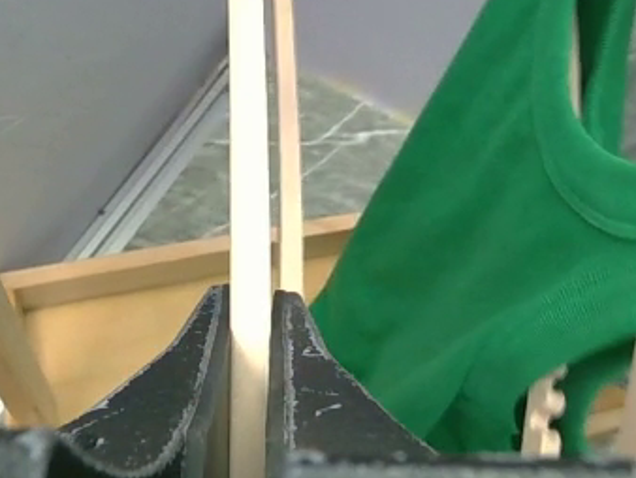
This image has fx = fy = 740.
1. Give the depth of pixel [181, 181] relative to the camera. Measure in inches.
about 28.0 inches
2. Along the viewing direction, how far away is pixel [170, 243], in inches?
about 24.4 inches
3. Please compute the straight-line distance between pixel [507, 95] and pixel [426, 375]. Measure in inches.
about 5.4 inches
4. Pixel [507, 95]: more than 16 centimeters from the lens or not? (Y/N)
Y
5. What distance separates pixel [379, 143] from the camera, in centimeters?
about 77.5 centimeters
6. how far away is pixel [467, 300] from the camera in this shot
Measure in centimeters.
about 35.3 centimeters
